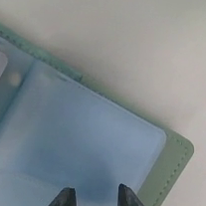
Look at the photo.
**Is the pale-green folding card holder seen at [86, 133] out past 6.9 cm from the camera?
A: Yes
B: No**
A: Yes

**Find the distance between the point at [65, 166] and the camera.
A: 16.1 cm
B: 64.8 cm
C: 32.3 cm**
A: 16.1 cm

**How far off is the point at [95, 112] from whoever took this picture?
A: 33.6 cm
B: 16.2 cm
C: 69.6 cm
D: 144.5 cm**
B: 16.2 cm

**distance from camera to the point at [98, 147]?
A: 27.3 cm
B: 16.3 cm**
B: 16.3 cm

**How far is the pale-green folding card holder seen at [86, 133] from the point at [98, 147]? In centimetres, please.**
0.8 cm

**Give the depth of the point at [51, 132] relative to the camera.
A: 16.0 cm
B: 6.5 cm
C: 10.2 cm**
A: 16.0 cm

